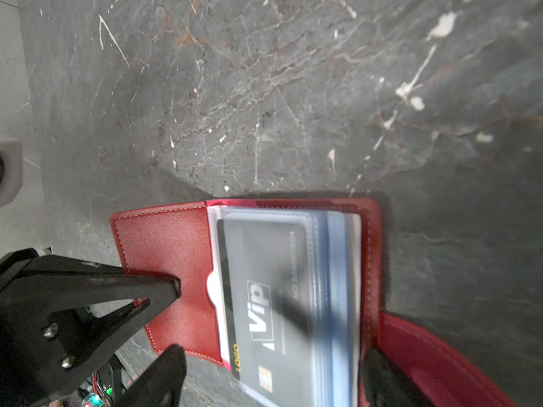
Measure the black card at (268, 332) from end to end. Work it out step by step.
Actual size ≈ 8.6 cm
Opposite edges: (260, 221), (274, 403)
Apparent size = √((274 − 260)² + (403 − 221)²) = 183 px
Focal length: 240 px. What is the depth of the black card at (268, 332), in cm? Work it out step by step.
Distance from the camera = focal length × actual size ÷ apparent size = 240 × 8.6 ÷ 183 = 11.3 cm
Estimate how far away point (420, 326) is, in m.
0.086
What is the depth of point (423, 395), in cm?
6.6
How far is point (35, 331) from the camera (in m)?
0.127
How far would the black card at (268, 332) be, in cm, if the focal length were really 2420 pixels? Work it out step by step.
Distance from the camera = focal length × actual size ÷ apparent size = 2420 × 8.6 ÷ 183 = 113.7 cm
